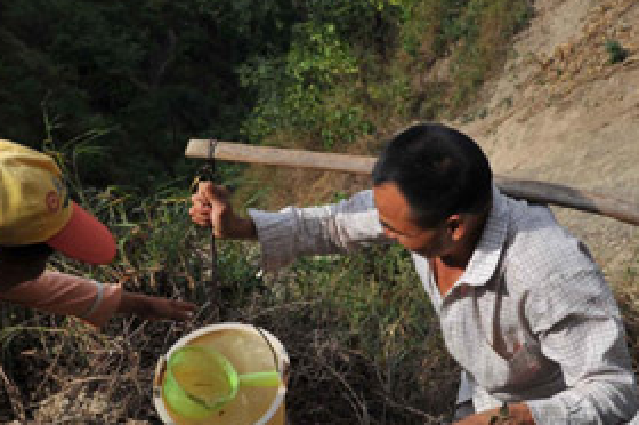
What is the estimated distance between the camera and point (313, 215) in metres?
2.44

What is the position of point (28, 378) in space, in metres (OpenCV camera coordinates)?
(-0.92, 0.52, 2.76)

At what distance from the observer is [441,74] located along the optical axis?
40.1 feet

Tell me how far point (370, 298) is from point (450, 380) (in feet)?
1.70

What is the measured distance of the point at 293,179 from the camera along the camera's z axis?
10.5 m

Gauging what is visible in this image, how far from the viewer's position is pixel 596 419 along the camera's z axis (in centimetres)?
187

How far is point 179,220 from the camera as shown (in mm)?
2971

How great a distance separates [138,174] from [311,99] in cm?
321

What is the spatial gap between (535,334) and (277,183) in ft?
27.9

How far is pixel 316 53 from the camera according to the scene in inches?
576

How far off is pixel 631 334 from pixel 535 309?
1.53 m

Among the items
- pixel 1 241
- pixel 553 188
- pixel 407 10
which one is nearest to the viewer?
pixel 1 241

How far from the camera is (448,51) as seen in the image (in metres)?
12.4

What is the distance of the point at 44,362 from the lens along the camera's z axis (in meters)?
2.75

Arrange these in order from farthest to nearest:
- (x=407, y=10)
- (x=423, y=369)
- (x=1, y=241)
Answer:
(x=407, y=10)
(x=423, y=369)
(x=1, y=241)

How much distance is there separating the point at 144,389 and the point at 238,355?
1.18ft

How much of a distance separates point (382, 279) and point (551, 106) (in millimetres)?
6132

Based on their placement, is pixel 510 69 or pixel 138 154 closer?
pixel 510 69

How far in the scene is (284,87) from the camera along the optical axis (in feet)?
48.3

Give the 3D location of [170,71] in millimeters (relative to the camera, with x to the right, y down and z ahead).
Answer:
(-3918, -3640, 23523)

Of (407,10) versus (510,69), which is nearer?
(510,69)

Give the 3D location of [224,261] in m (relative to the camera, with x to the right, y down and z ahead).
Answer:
(-0.33, 0.17, 3.07)

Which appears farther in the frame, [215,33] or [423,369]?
[215,33]
